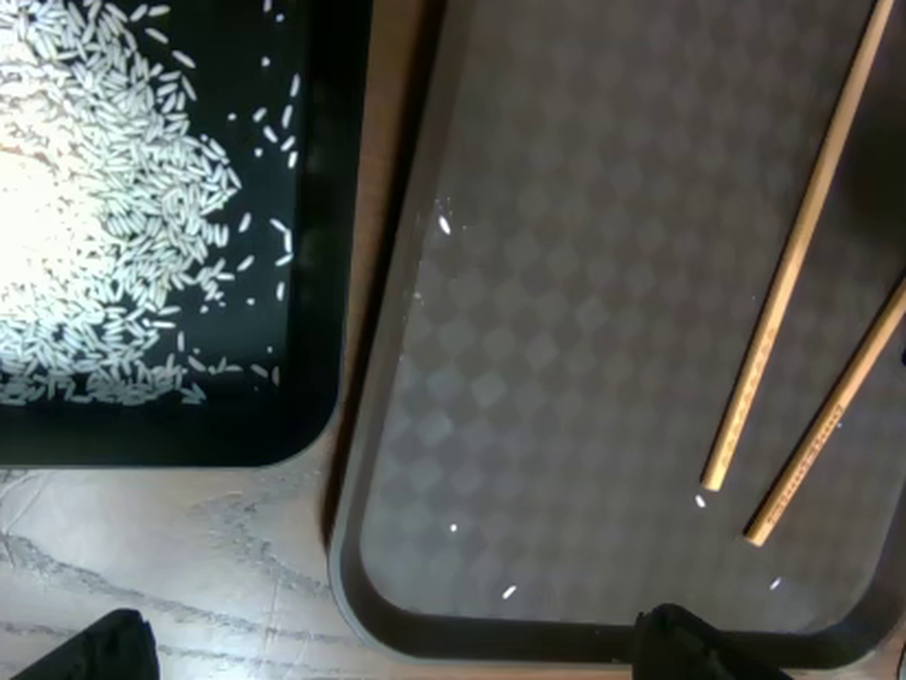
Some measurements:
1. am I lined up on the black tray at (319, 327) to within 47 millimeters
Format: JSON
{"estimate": true}
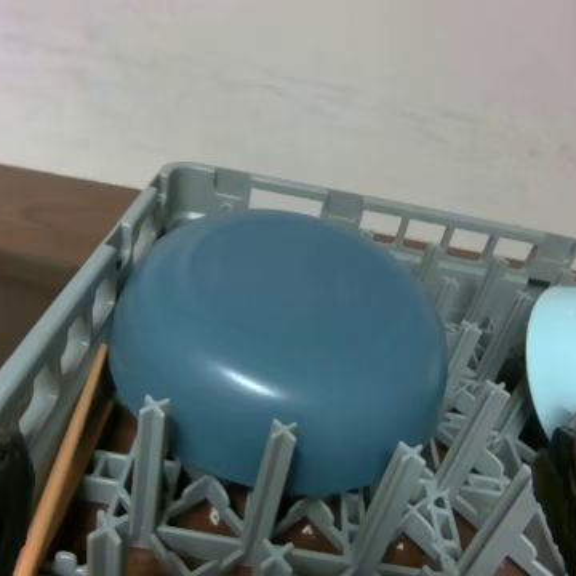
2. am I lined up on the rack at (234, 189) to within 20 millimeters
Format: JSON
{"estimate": false}
